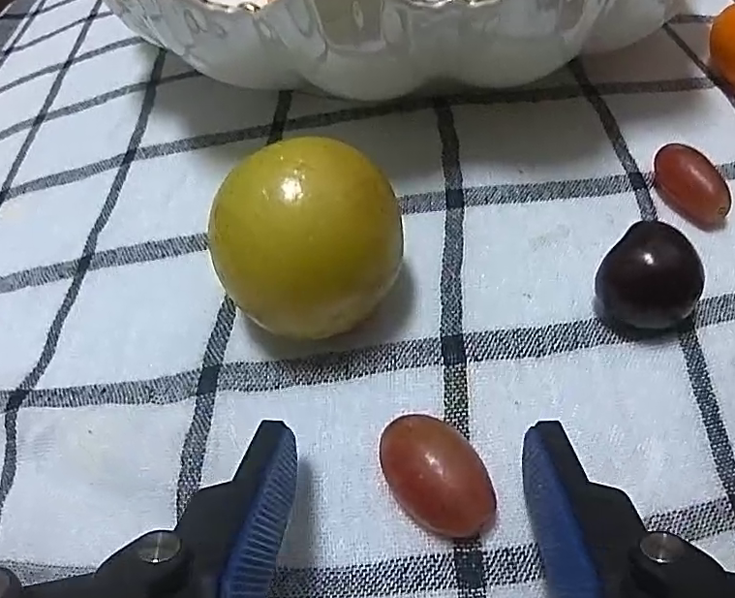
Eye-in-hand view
From where the camera is, is the spot at (98, 463) the more distant one compared to the spot at (7, 262)? Answer yes or no. -> No
how far apart the spot at (390, 462) and the spot at (541, 96)
Measure in meters. Roughly is fine. -> 0.15
Let me know whether the spot at (390, 462) is farther from the camera than 0.05 m. Answer yes or no. -> Yes
Along the viewing direction, how far away is the spot at (550, 368)? Measure in meters. Roughly is fine. -> 0.14
When you look at this picture and think about how far things are from the camera, which would you say is nearer, the spot at (541, 96) or the spot at (682, 450)? -> spot at (682, 450)
At what distance from the camera does the spot at (569, 84) appear? Measure in meters. Roughly is fine. -> 0.21
If you measured straight from the spot at (7, 262) to the spot at (550, 368) with a ruler, what would you get? Measure in meters. Roughly is fine. -> 0.19
